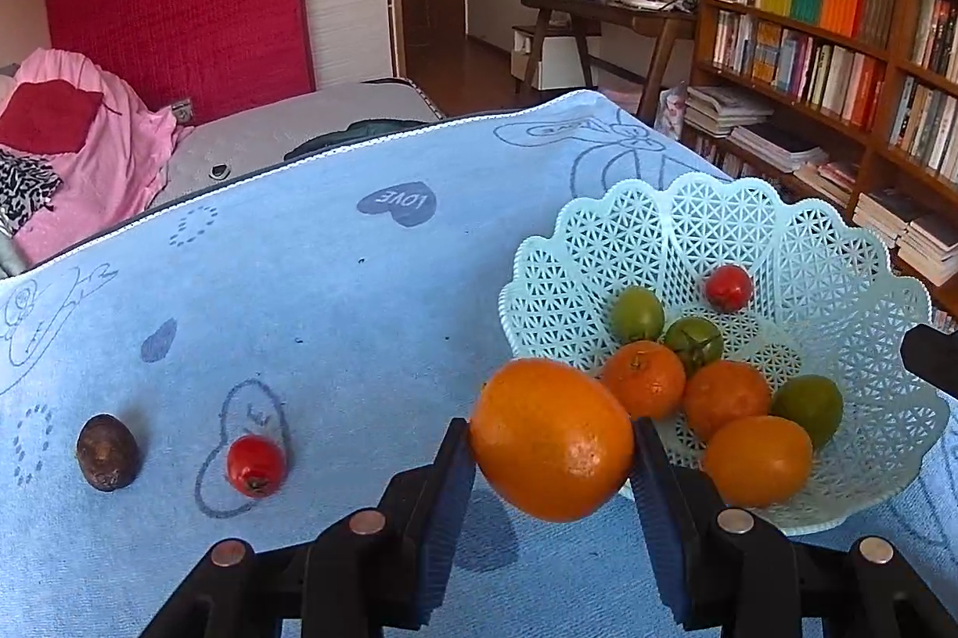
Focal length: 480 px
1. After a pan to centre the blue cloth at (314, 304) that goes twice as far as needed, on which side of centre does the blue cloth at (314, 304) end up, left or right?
Right.
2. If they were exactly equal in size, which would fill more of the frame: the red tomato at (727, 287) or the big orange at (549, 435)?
The big orange.
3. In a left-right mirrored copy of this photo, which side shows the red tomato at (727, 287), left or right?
Left.
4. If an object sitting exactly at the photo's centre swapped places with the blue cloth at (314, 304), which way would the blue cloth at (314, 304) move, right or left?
Right.
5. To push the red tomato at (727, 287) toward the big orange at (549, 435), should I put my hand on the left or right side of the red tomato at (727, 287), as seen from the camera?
Right.
